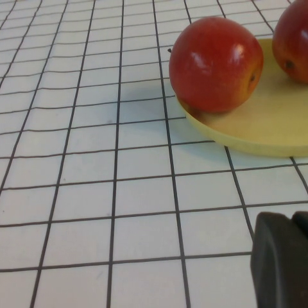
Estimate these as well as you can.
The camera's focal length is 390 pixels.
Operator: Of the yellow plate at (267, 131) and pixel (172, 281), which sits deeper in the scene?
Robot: The yellow plate at (267, 131) sits farther back.
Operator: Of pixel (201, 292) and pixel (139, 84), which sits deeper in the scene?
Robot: Pixel (139, 84) sits farther back.
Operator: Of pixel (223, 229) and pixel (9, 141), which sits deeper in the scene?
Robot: Pixel (9, 141) sits farther back.
